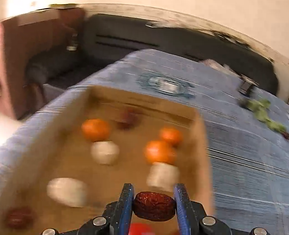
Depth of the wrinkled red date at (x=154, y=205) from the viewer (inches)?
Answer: The depth is 3.7 inches.
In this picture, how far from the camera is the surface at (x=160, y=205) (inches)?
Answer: 3.7 inches from the camera.
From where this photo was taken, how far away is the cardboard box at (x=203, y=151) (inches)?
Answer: It's about 8.5 inches away.
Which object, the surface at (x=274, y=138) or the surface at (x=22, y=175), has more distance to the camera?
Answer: The surface at (x=274, y=138).
